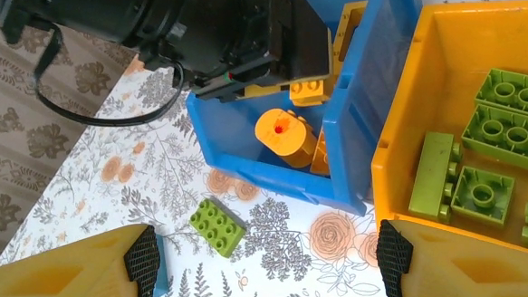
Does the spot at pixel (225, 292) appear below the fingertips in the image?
yes

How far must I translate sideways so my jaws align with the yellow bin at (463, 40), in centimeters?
right: 15.9 centimeters

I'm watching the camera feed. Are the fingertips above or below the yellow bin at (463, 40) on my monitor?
below

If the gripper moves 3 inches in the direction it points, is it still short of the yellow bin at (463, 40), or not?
yes

